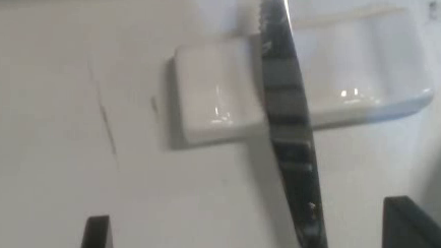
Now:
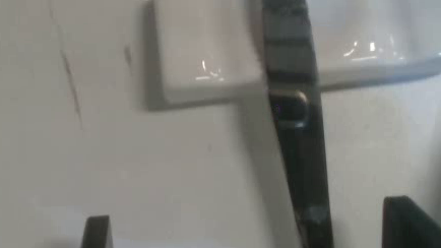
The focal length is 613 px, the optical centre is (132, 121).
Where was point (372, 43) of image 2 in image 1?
[356, 89]
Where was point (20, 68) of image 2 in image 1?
[66, 117]
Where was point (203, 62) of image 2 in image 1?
[216, 108]
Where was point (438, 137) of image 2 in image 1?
[417, 166]
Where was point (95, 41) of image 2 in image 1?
[126, 93]
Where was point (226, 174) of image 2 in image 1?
[238, 201]
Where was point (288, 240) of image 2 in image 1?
out of view
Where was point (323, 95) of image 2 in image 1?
[316, 133]
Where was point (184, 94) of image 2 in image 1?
[201, 134]
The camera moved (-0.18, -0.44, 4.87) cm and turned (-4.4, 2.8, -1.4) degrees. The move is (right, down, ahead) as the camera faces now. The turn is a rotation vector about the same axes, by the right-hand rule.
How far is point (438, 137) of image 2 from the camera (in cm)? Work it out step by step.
In image 1: (417, 166)
Lens distortion: small
Corrected for the turn = (417, 166) rotated by (4.4, -2.8, 1.4) degrees = (380, 125)
Parallax in x = 380 - 438 = -58 px
Pixels from centre = 380 - 132 = 248 px
Depth = (focal length · move right - pixels from centre · move ahead) / parallax = (613 · (-0.18) - 248 · 4.87) / (-58) = (-110.34 - 1207.76) / (-58) = -1318.1 / (-58) = 22.7 cm
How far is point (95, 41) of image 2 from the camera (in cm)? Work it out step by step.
In image 1: (126, 93)
Lens distortion: small
Corrected for the turn = (126, 93) rotated by (4.4, -2.8, 1.4) degrees = (97, 45)
Parallax in y = 45 - 41 = 4 px, too small to triangulate
Depth by eye ≈ 24.1 cm
